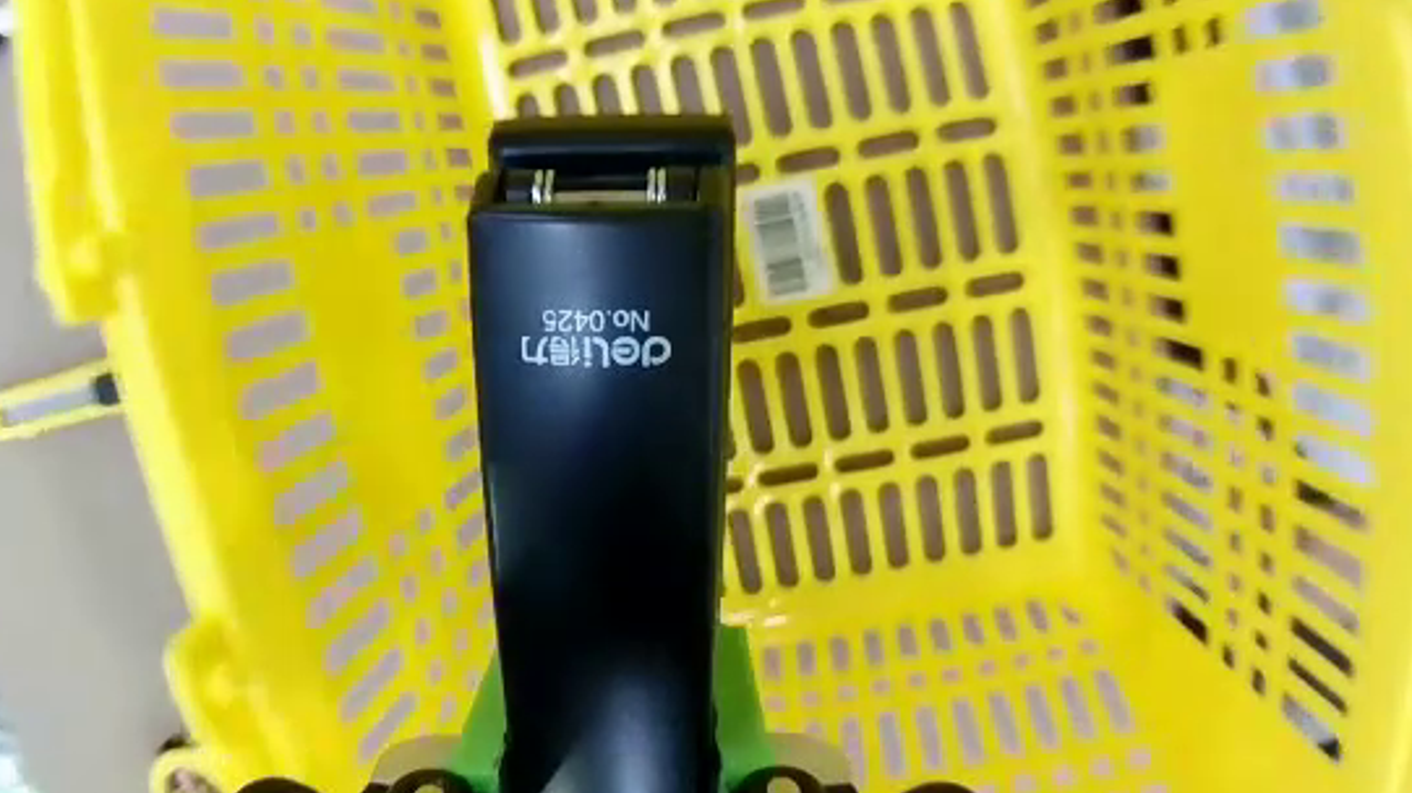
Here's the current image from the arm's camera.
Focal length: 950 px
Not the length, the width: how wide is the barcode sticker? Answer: around 2.4 centimetres
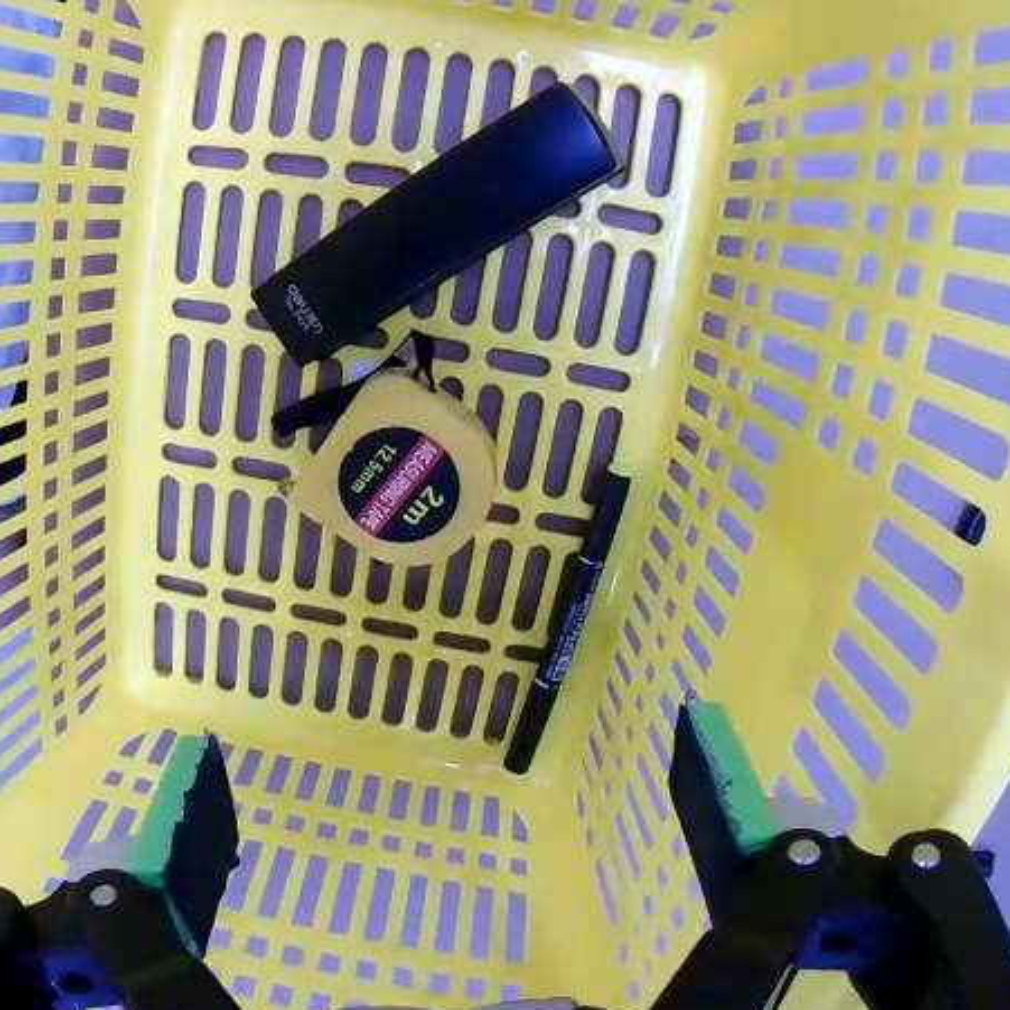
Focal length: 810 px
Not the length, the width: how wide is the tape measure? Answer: around 5.5 centimetres
